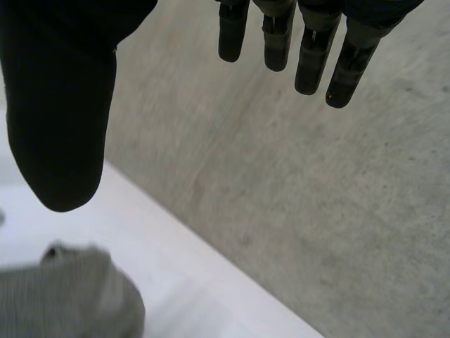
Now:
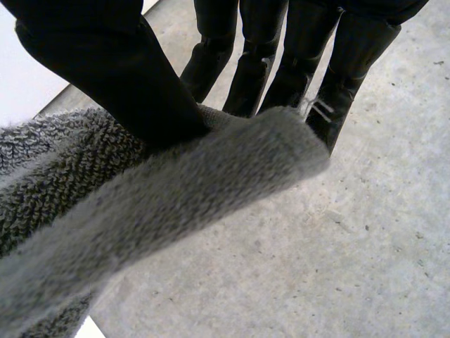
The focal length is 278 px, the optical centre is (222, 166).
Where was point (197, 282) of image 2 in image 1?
[264, 174]
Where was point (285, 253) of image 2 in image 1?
[349, 132]
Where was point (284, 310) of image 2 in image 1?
[354, 186]
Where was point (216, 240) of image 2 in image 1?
[276, 131]
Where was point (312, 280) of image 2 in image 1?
[382, 154]
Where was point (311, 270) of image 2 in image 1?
[380, 144]
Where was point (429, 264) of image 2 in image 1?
out of view
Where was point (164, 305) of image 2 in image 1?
[237, 199]
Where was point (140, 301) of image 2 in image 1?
[215, 198]
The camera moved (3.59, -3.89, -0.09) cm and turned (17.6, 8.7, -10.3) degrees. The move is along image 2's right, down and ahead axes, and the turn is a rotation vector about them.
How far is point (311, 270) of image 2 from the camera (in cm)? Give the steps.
Same point in image 1: (380, 144)
Lens distortion: small
Corrected for the turn = (380, 144) rotated by (-17.6, -8.7, 10.3) degrees = (327, 253)
Disparity in y = 253 - 270 = -17 px
Pixels from centre = 253 - 166 = 87 px
Depth = (focal length * move down - pixels from centre * move ahead) / disparity = (278 * (-3.89) - 87 * (-0.09)) / (-17) = (-1081.42 - (-7.83)) / (-17) = -1073.59 / (-17) = 63.2 cm
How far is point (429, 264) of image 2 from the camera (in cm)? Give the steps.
Same point in image 1: out of view, so can't triangulate
Estimated depth ≈ 59.1 cm
